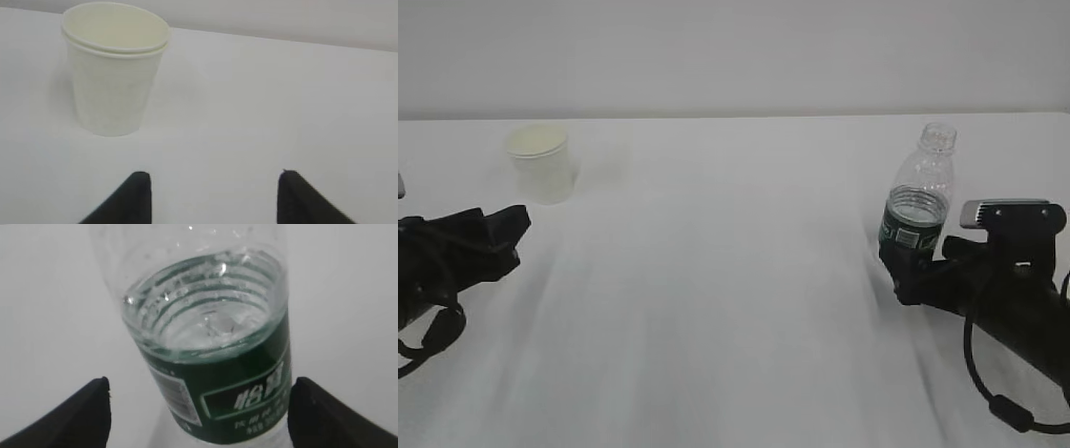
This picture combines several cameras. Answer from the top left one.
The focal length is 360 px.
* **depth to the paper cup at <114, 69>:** 23.8cm
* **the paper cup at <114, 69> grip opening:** 6.1cm
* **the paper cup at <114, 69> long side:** 10.3cm
